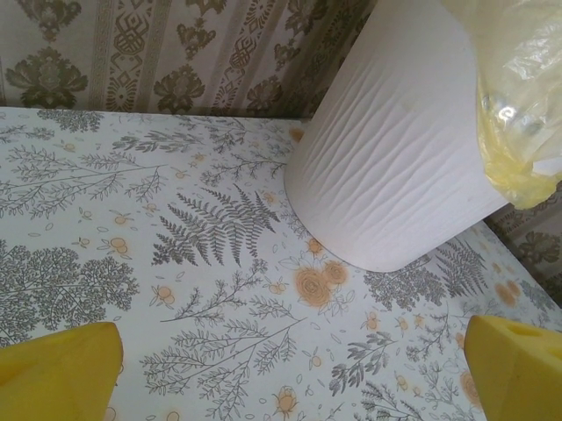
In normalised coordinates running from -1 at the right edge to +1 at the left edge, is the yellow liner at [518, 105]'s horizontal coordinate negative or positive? Negative
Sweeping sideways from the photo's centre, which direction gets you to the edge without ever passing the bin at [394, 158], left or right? Left
